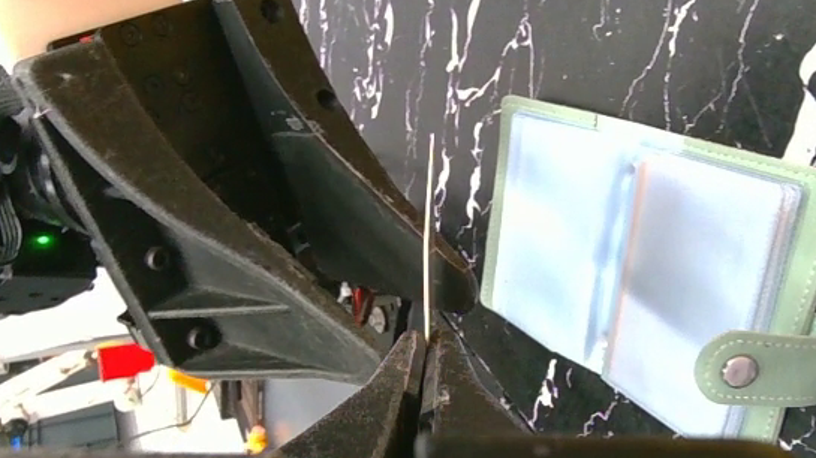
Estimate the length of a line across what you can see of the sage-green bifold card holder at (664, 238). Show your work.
Real span ≈ 9.8 cm
Opposite edges: (629, 398), (692, 139)
Apparent span = √((692 − 629)² + (398 − 139)²) = 267 px
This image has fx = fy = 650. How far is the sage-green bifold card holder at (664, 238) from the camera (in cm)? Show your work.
Distance = focal length × real span / apparent span = 650 × 9.8 / 267 = 23.9 cm
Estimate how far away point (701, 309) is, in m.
0.21
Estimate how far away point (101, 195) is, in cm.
17.8
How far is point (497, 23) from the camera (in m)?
0.31
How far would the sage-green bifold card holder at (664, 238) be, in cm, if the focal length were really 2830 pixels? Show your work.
Distance = focal length × real span / apparent span = 2830 × 9.8 / 267 = 103.9 cm
